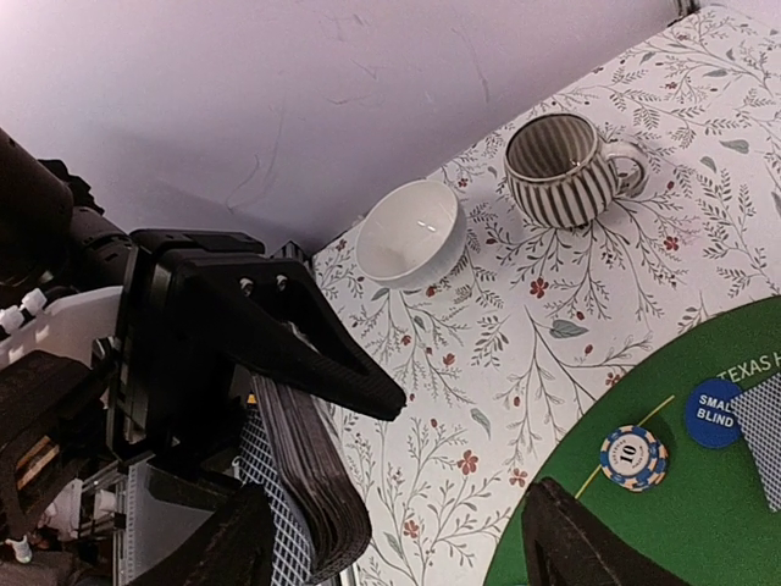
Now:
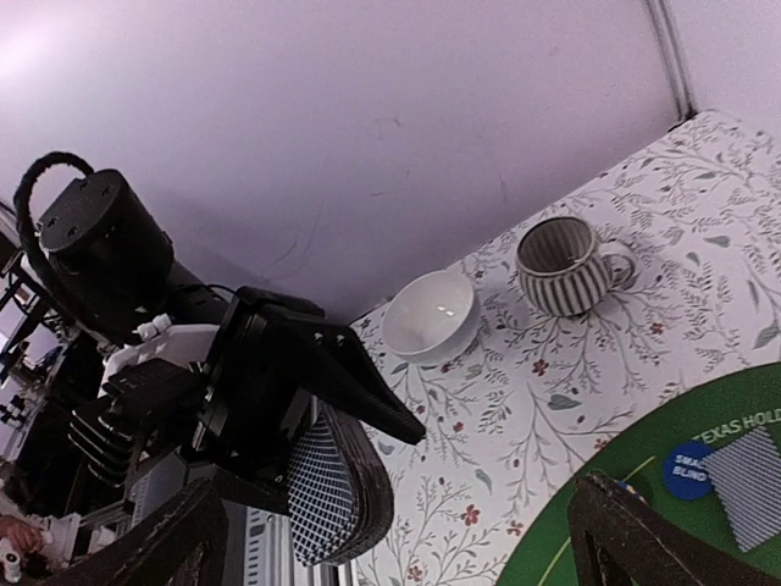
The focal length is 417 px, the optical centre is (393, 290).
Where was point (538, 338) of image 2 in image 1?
[535, 254]
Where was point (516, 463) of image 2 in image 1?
[517, 401]
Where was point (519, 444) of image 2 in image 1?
[519, 379]
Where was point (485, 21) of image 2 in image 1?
out of view
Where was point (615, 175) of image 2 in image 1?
[612, 70]
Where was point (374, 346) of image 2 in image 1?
[351, 269]
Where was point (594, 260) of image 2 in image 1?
[598, 163]
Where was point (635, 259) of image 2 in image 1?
[644, 161]
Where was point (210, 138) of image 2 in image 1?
[149, 63]
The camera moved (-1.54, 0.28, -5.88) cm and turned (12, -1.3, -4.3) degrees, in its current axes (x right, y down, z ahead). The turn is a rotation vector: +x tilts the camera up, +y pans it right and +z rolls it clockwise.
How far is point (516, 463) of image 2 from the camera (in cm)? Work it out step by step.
Match in image 1: (517, 401)
Lens distortion: too large to triangulate
Estimated depth ≈ 34.8 cm
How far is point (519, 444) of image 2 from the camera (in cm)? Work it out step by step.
Match in image 1: (519, 379)
Lens distortion: too large to triangulate
Estimated depth ≈ 35.9 cm
